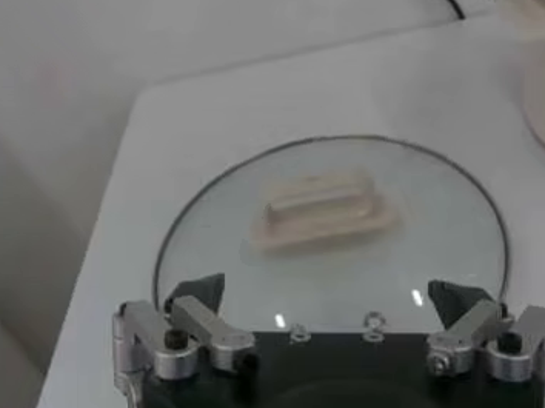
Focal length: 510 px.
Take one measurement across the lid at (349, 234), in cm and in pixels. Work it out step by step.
Actual size ≈ 28.3 cm
Endpoints: (168, 234), (504, 234)
Size in the image = 504 − 168 = 336 px
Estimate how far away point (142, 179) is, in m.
0.531
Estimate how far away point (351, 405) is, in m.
0.129
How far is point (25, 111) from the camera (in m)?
0.689
